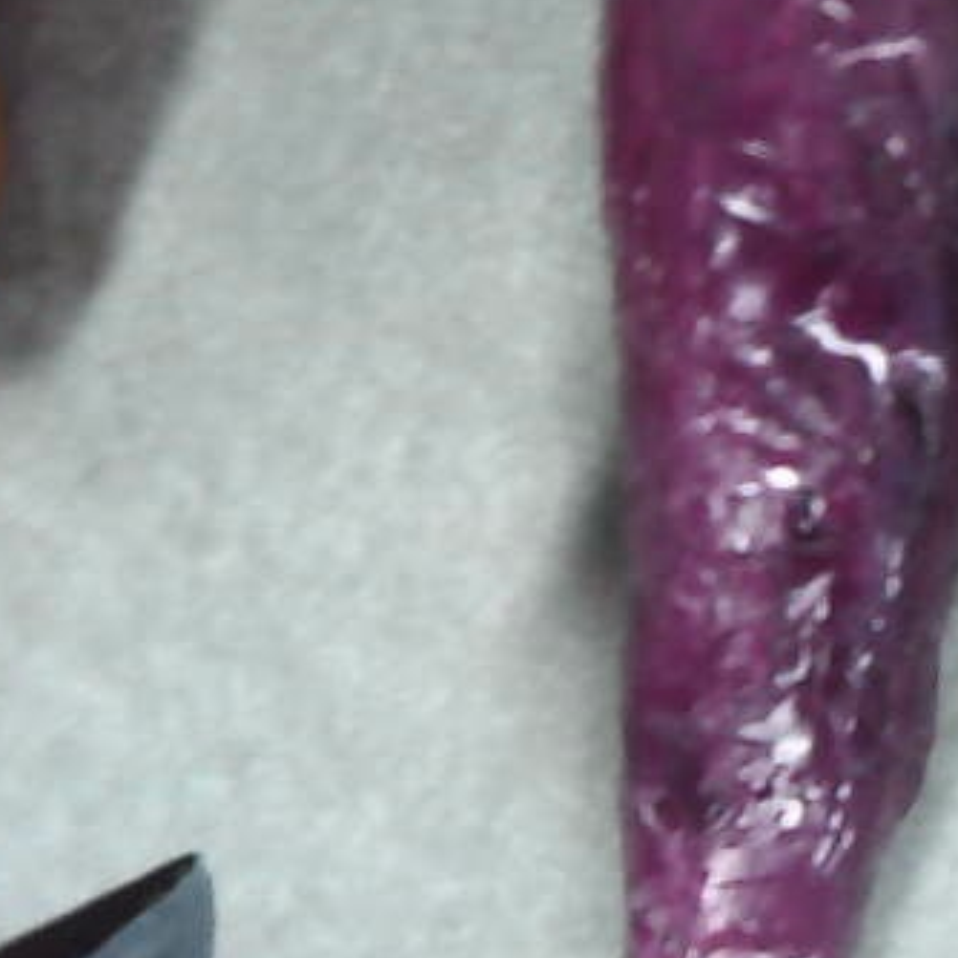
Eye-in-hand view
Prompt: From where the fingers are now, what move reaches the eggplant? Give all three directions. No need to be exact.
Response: right 14 mm; up 74 mm; forward 14 mm

